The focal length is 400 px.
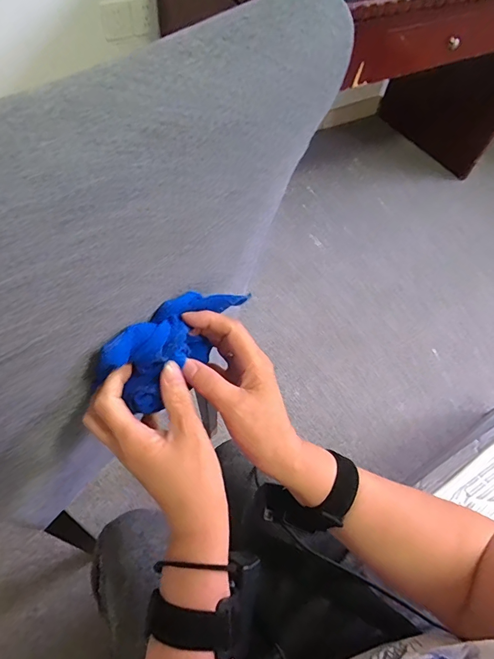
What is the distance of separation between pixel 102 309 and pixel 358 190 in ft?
5.183

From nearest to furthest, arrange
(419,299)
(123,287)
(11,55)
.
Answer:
(123,287) < (419,299) < (11,55)

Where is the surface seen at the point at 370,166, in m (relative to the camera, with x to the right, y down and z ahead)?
(0.503, -0.664, 1.649)

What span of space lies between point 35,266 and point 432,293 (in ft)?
4.652

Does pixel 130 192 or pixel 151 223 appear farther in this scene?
pixel 151 223

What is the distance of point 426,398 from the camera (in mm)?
1171

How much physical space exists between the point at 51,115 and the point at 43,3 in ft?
6.059

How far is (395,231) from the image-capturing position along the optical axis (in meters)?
1.523

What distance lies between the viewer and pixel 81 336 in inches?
9.84

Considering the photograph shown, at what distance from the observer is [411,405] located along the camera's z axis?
1161 millimetres

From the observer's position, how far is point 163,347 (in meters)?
0.305

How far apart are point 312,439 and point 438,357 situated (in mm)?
504

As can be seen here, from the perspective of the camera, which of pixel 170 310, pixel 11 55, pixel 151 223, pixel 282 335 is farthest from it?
pixel 11 55

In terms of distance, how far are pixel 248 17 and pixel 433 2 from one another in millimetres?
987

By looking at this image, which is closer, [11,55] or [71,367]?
[71,367]

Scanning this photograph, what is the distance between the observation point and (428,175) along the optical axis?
5.410 feet

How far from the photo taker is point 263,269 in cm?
135.8

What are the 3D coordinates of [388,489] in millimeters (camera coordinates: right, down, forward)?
(120, 135, 342)

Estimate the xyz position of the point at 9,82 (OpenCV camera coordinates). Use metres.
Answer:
(-0.919, -0.955, 1.560)

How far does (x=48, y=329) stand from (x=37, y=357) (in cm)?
2.7

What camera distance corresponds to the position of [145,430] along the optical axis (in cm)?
28.8

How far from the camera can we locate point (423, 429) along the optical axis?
112.6 centimetres
